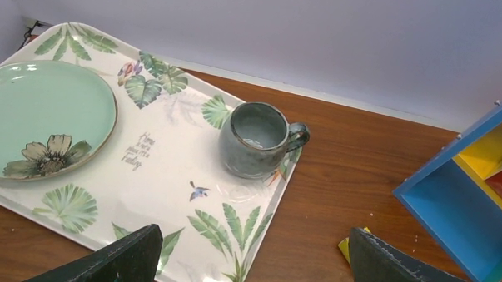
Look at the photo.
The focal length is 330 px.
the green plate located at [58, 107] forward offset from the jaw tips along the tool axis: 0.30 m
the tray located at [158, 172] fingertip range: 0.34 m
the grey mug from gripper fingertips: 0.33 m
